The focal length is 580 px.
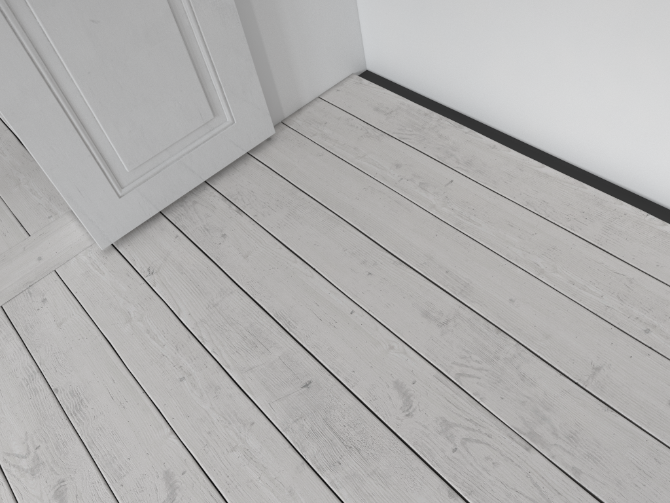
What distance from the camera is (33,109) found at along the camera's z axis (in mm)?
1387

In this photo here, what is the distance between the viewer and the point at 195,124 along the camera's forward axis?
1711mm

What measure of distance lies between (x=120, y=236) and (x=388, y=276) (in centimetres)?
82

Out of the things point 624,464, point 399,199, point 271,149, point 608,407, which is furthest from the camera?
point 271,149

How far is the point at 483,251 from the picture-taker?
150 cm

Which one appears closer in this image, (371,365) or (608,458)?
(608,458)

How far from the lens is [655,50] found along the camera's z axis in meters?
1.28

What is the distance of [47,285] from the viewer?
170 cm

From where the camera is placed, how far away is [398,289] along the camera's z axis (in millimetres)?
1470

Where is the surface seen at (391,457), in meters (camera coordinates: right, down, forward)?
(0.12, 0.43, 1.20)

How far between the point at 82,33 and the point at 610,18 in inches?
48.2

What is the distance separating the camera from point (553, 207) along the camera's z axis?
155 cm

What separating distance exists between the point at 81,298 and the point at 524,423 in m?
1.21

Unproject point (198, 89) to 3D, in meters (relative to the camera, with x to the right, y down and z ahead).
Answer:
(-0.39, -0.46, 1.66)

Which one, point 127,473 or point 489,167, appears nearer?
point 127,473

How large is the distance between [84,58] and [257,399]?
0.92 m

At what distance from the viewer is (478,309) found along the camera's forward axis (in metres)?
1.39

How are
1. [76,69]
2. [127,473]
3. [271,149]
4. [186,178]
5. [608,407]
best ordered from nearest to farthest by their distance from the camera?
[608,407], [127,473], [76,69], [186,178], [271,149]

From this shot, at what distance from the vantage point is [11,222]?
1.91 metres

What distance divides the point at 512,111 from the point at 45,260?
148cm

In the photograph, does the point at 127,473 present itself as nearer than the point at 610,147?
Yes

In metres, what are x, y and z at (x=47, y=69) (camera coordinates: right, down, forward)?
(-0.68, -0.42, 1.37)

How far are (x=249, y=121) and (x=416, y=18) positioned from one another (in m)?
0.61
